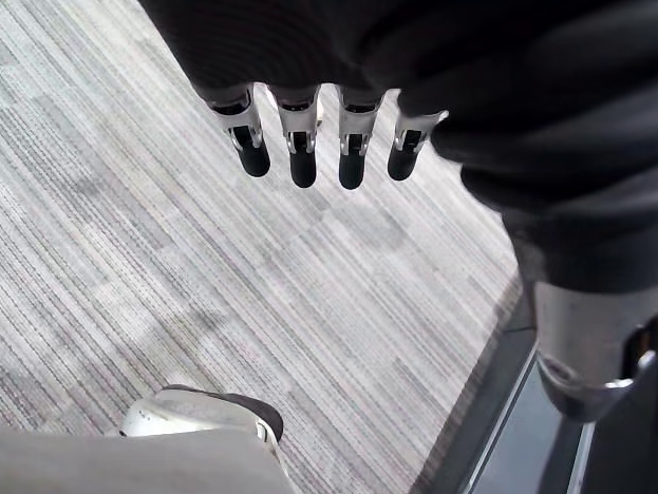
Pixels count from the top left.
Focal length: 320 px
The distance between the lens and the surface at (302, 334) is 567mm.
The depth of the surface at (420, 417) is 582mm.
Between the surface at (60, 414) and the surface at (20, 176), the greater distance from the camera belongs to the surface at (20, 176).
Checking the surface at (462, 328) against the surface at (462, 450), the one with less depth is the surface at (462, 450).
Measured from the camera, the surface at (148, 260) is 528mm away.
